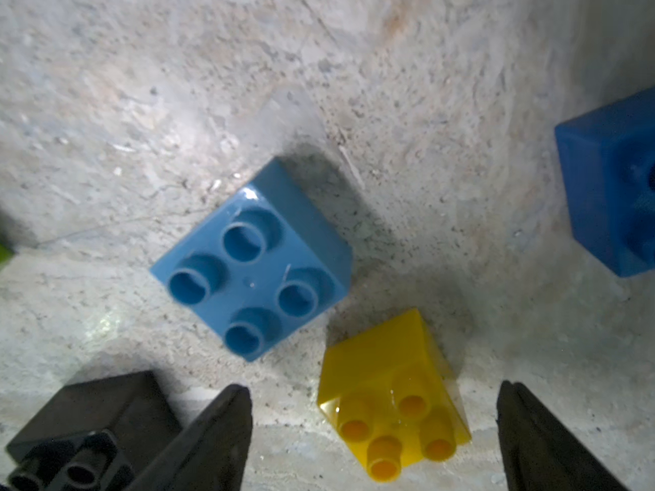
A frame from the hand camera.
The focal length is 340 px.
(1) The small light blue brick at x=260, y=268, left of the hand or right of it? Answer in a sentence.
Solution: In the photo, the small light blue brick at x=260, y=268 is found to the left of the gripper.
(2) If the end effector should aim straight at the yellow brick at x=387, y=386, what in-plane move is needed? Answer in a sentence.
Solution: The lateral and vertical move bringing the gripper in line with the yellow brick at x=387, y=386 is 0.4 centimeters to the right and 1.1 centimeters up.
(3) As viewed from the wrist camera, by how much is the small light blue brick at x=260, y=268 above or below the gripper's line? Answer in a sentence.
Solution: In tool coordinates, the vertical delta from the gripper's pointing axis to the small light blue brick at x=260, y=268 is 4.4 centimeters up.
